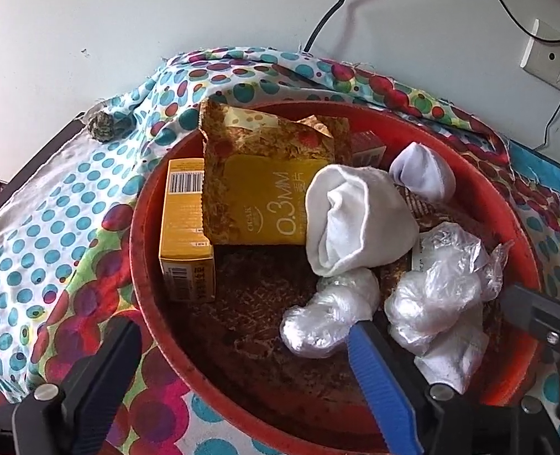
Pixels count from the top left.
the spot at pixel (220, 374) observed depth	18.6cm
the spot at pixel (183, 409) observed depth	16.9cm
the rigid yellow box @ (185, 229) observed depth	18.8cm
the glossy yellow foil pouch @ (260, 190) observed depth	21.2cm
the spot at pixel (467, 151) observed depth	38.8cm
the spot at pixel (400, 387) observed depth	7.8cm
